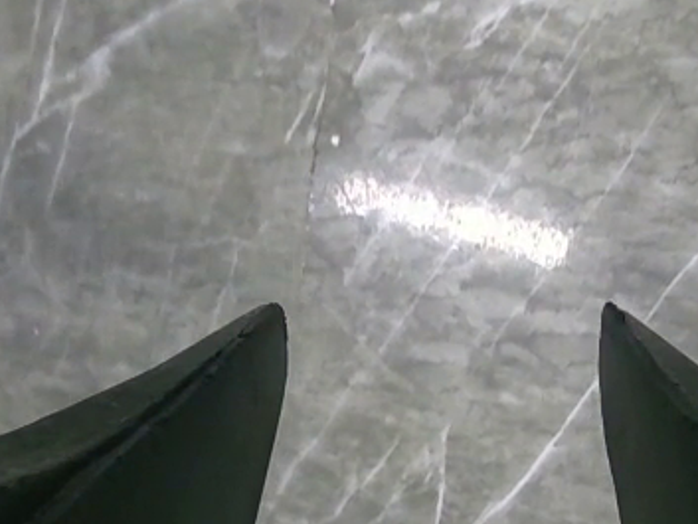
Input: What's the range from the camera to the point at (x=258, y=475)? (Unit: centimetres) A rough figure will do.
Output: Roughly 14cm.
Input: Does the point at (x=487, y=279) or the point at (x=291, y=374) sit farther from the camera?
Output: The point at (x=291, y=374) is the farther one.
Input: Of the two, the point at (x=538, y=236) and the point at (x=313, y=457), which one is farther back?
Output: The point at (x=313, y=457) is more distant.
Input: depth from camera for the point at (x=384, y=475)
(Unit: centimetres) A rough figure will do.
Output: Close to 35cm.
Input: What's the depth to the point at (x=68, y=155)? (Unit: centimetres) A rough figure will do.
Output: Its depth is about 39cm.
